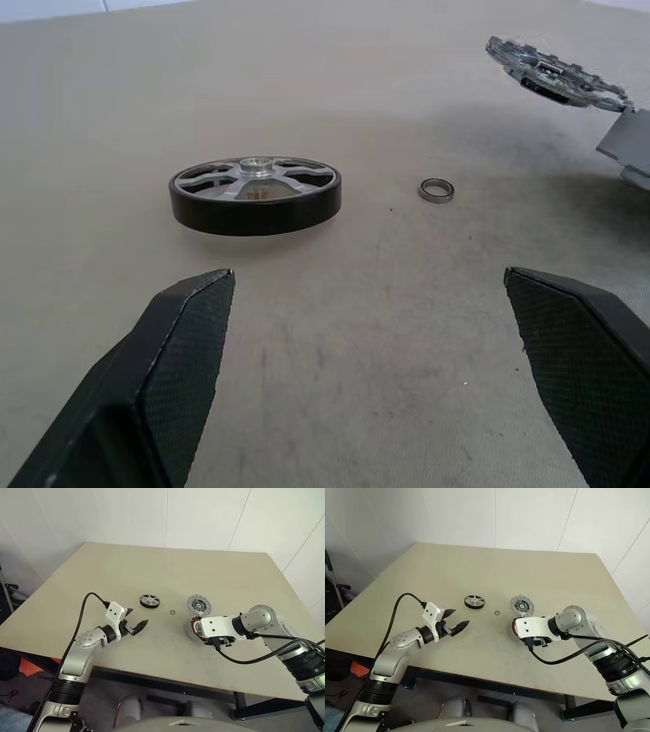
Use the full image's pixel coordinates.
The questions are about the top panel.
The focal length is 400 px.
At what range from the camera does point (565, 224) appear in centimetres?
20.7

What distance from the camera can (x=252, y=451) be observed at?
4.79 inches

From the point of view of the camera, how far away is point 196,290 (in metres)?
0.079

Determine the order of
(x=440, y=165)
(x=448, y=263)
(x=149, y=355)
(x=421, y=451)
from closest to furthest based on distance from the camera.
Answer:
(x=149, y=355), (x=421, y=451), (x=448, y=263), (x=440, y=165)

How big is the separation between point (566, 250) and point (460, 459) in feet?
0.403

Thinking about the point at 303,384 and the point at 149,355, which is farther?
the point at 303,384

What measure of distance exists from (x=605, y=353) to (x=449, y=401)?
0.077 m

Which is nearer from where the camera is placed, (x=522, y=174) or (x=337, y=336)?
(x=337, y=336)

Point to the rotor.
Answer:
[255,192]

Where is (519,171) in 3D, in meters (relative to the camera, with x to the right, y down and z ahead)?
(0.121, -0.047, 0.247)

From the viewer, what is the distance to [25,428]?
12.3 centimetres

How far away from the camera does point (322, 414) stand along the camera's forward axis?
0.431 feet

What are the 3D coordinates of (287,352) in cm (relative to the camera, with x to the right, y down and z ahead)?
(-1.4, 3.9, 15.0)

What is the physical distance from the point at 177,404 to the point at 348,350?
9.0cm

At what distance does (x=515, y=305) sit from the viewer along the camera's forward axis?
0.099 m

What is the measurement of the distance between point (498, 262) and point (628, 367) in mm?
131

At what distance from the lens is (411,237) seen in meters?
0.200

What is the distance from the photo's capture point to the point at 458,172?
0.809 feet
